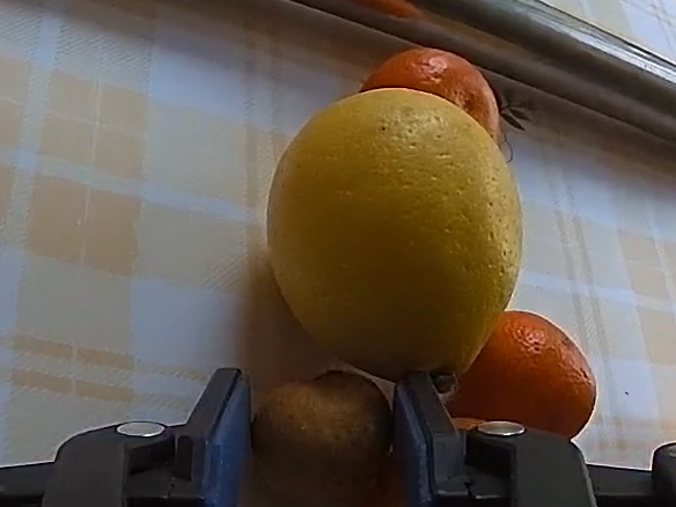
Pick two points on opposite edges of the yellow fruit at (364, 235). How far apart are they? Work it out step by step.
Actual size ≈ 5.3 cm
Endpoints: (267, 246), (519, 218)
Size in pixels = √((519 - 267)² + (246 - 218)²) = 254 px
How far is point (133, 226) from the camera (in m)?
0.188
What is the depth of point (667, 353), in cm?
26.0
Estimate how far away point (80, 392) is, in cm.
16.3
